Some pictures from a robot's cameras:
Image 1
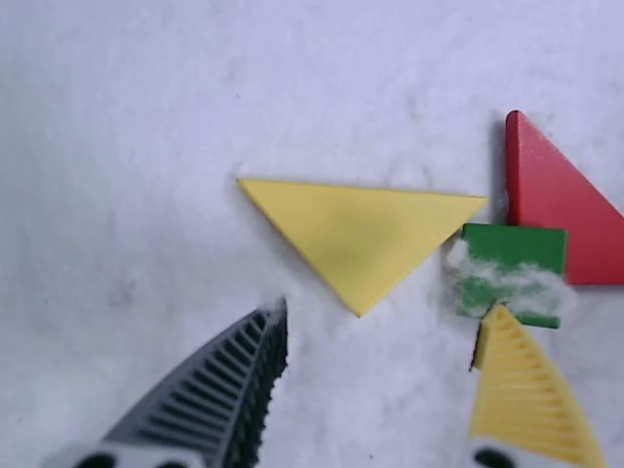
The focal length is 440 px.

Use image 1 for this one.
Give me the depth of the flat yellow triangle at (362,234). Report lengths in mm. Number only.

148

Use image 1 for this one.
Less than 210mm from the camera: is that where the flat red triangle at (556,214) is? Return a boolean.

true

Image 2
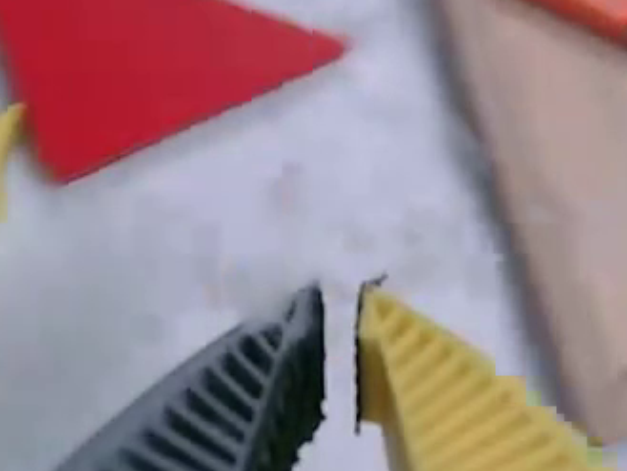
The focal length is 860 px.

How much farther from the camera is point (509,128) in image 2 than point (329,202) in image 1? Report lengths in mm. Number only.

49

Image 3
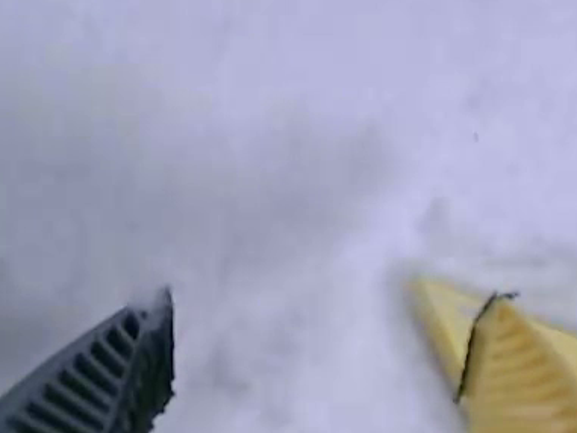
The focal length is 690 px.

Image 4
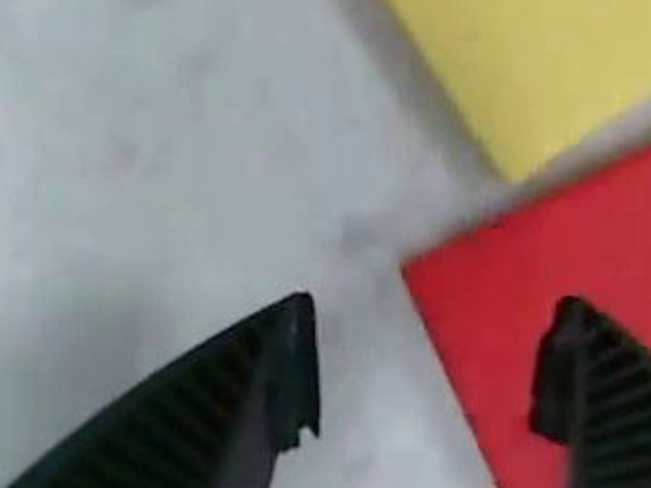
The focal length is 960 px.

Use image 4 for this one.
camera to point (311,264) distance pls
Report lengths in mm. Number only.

182

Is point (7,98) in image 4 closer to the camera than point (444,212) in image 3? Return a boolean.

false

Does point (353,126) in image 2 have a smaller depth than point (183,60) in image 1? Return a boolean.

false

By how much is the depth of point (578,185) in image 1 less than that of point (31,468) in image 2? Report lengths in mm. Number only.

36

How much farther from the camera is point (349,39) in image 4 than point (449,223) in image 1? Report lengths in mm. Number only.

28

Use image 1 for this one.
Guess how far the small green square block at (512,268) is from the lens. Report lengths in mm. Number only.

148

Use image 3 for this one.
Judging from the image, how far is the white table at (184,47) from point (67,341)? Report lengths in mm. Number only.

64

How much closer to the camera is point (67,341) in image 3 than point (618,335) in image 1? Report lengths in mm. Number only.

34

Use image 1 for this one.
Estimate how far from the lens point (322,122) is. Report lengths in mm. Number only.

156

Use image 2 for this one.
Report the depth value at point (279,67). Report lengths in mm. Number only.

195

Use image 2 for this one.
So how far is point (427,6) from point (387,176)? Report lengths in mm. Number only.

42

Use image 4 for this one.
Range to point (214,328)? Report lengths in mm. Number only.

186

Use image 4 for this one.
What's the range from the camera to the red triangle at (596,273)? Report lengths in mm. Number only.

175

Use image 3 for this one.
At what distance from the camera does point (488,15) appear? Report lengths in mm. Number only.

154

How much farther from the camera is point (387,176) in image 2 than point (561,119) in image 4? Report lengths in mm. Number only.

27

